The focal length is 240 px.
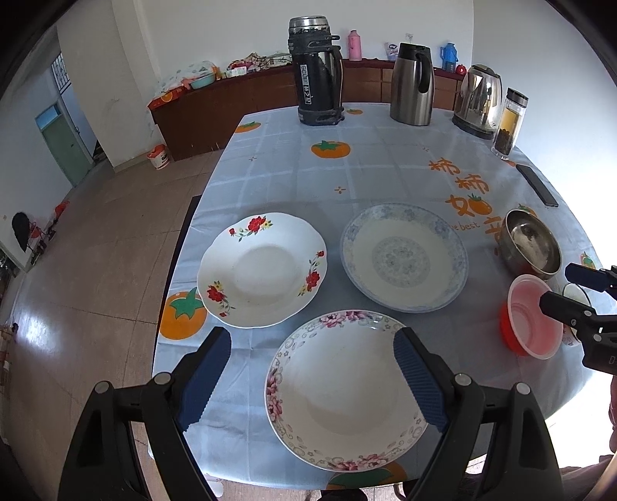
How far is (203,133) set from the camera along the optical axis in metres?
2.14

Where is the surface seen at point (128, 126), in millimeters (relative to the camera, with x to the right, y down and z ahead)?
(-2592, -1974, 2179)

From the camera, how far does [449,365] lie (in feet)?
0.75

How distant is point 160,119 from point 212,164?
90.6 centimetres

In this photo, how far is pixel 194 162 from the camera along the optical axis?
229.7 centimetres

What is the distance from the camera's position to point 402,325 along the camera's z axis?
0.24 m

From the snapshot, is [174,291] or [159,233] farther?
[159,233]

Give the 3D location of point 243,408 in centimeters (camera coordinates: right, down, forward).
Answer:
(-7.8, 16.4, 22.8)

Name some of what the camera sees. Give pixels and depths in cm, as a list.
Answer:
- big blue-patterned plate [405, 258]: 31.1 cm

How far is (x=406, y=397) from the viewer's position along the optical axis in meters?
0.21

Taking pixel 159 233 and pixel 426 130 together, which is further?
pixel 159 233

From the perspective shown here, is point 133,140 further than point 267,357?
Yes

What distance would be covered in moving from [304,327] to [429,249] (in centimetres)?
21.0

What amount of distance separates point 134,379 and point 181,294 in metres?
1.30

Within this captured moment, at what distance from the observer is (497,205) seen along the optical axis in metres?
0.36

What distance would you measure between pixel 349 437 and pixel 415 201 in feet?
1.22

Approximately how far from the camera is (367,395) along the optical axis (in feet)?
0.73

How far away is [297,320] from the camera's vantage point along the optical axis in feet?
0.93
